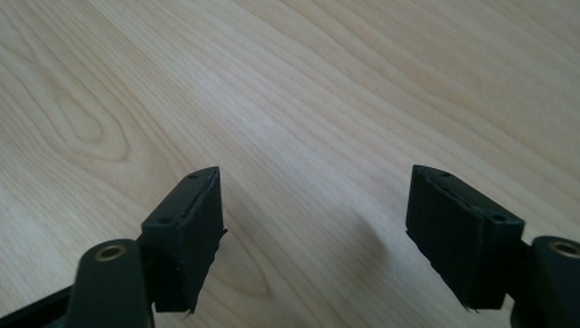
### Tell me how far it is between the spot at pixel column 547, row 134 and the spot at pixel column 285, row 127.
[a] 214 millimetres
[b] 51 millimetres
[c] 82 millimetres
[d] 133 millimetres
d

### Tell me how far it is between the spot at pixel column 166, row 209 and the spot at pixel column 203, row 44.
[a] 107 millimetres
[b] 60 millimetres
a

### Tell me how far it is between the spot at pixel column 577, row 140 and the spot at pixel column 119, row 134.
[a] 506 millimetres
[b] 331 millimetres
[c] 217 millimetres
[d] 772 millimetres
c

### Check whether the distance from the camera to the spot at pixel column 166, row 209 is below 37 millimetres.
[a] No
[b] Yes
a

